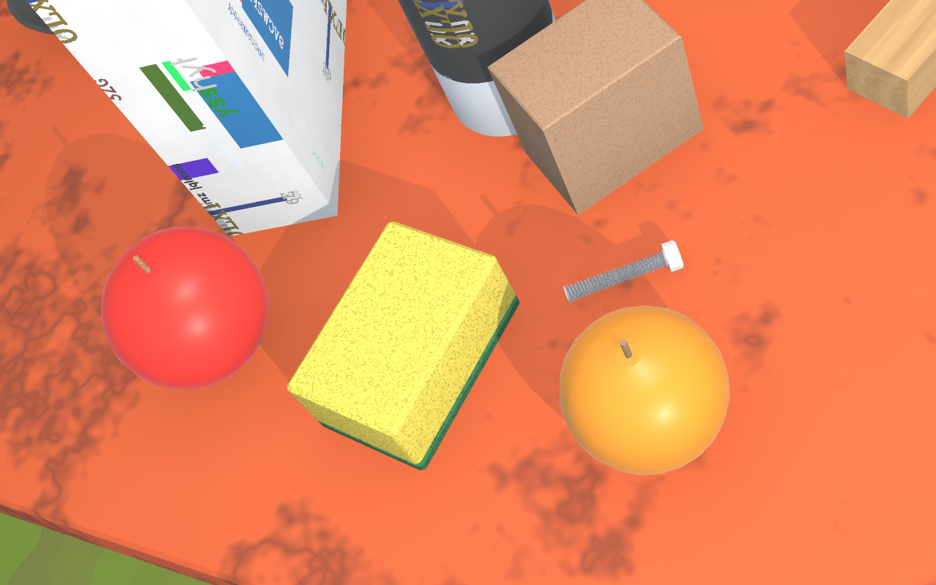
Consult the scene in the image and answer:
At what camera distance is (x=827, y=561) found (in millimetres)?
457

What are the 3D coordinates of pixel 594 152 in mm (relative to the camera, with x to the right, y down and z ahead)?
(53, -59, 536)

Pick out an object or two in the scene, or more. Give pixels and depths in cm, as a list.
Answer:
- bolt [627, 272]: 53.0 cm

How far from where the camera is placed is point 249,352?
55.1 cm

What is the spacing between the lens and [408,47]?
0.643 metres

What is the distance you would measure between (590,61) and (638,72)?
20 millimetres

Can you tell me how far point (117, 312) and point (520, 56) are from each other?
199mm

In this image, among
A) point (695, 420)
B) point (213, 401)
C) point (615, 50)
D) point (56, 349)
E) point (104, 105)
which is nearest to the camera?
point (695, 420)

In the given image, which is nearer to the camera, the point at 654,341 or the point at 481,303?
the point at 654,341

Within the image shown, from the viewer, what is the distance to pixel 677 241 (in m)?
0.540

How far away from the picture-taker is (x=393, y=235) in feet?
1.763

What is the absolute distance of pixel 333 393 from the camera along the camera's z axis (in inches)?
19.99

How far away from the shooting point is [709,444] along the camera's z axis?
0.472 metres

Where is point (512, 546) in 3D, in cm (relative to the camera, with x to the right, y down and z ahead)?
(1.7, 9.8, 49.5)

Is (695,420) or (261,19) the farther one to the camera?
(261,19)

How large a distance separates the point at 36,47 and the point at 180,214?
17.4 cm

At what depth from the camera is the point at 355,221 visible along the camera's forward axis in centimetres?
59.8

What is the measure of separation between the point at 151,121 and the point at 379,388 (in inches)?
5.98
